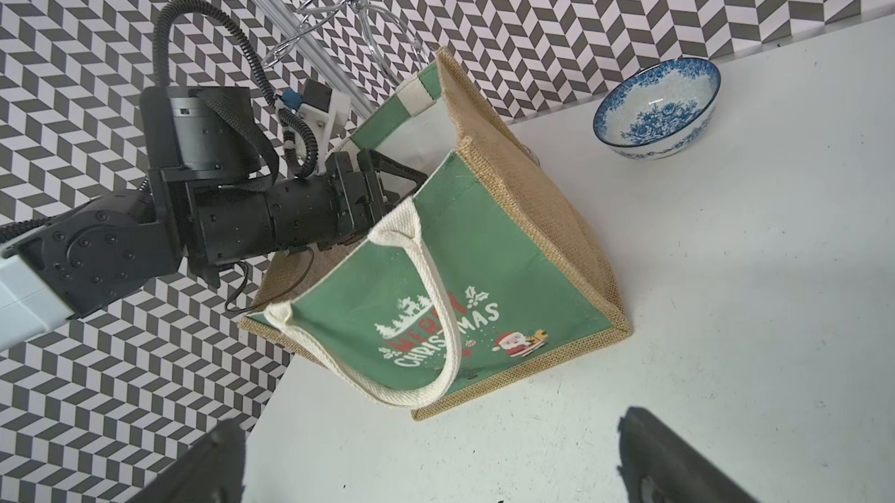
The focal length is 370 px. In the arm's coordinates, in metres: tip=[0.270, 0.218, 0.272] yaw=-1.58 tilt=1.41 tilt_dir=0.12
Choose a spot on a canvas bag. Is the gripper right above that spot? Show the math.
Canvas bag: pixel (472, 294)
Going straight down, the gripper lands: below the picture
Error right in the picture ~ -0.037 m
Error up in the picture ~ 0.155 m
Picture right, in the arm's axes = (cos(yaw), sin(yaw)) = (cos(-1.58), sin(-1.58)) = (-0.009, -1.000)
Picture up, in the arm's axes = (-sin(yaw), cos(yaw)) = (1.000, -0.009)
Move = error right * picture right + error up * picture up = -0.037 * (-0.009, -1.000) + 0.155 * (1.000, -0.009) = (0.155, 0.036) m
Target = tip + move = (0.270, 0.218) + (0.155, 0.036) = (0.425, 0.254) m
Distance to move = sqrt(0.155**2 + 0.036**2) = 0.159 m
Lined up (within 0.02 m)? 0.159 >= 0.02, so no
